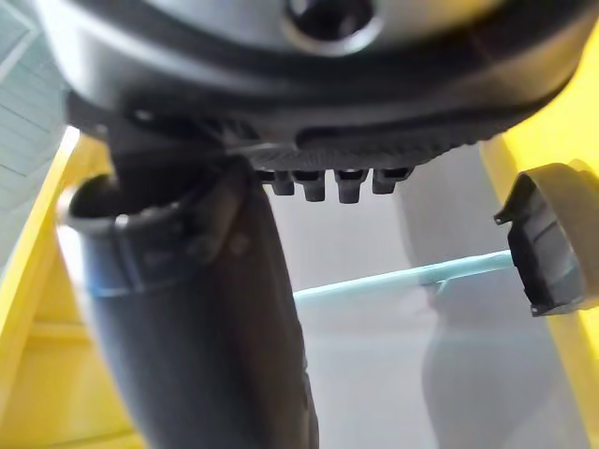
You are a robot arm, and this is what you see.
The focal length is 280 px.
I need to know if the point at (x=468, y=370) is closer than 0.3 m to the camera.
yes
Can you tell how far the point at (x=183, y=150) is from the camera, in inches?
The camera is 2.2 in from the point at (x=183, y=150).
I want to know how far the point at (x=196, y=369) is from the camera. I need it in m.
It's 0.054 m away.
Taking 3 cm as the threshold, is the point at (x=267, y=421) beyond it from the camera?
yes
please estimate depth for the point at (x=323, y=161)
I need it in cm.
Maybe 7.4 cm.
